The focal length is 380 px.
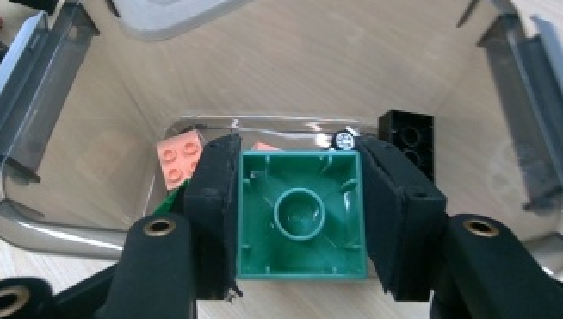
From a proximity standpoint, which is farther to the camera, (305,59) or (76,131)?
(305,59)

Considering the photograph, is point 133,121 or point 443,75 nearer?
point 443,75

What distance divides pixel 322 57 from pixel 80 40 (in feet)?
0.502

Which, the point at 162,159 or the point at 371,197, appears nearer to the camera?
the point at 371,197

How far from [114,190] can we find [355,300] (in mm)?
173

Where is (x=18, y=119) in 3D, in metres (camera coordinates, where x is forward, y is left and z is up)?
(0.162, 0.119, 0.018)

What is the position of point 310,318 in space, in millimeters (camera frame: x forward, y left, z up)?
(243, -18, -100)

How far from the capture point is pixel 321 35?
24.3 cm

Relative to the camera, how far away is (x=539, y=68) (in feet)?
0.569

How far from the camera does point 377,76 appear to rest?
0.884ft

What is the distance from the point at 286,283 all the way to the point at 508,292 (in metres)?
0.214

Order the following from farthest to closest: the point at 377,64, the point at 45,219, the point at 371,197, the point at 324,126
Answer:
the point at 324,126
the point at 377,64
the point at 45,219
the point at 371,197

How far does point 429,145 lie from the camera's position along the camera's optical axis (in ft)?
0.817

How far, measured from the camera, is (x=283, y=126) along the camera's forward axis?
0.307 meters

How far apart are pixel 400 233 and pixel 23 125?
0.166m

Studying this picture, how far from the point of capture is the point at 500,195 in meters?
0.180

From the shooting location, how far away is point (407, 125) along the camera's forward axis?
0.251m

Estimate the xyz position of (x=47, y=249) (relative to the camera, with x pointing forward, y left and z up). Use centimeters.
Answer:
(13.4, 8.6, -3.3)

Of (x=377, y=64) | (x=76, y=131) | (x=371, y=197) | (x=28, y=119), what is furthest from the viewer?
(x=377, y=64)

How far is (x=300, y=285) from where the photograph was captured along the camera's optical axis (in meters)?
0.252

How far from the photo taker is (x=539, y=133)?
0.518 feet

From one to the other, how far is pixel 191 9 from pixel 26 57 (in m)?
0.097

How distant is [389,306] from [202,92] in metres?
0.205
